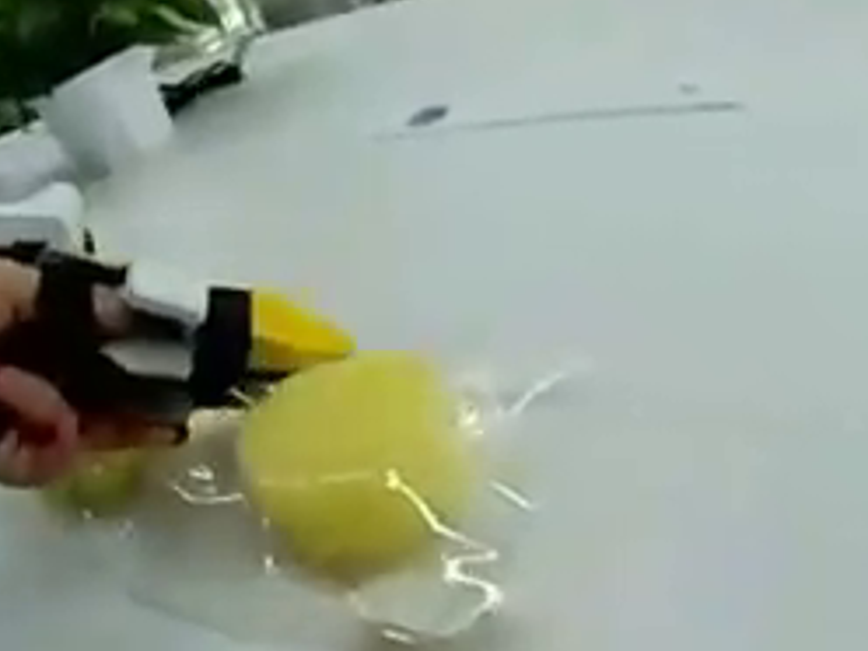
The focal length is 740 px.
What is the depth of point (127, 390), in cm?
28.6
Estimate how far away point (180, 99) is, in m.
0.983
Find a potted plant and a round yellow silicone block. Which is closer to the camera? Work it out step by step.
Potted plant: at (71, 5), depth ≈ 69.6 cm
Round yellow silicone block: at (351, 449), depth ≈ 23.8 cm
Depths: 23.8 < 69.6
Closer: round yellow silicone block
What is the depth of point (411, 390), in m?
0.248
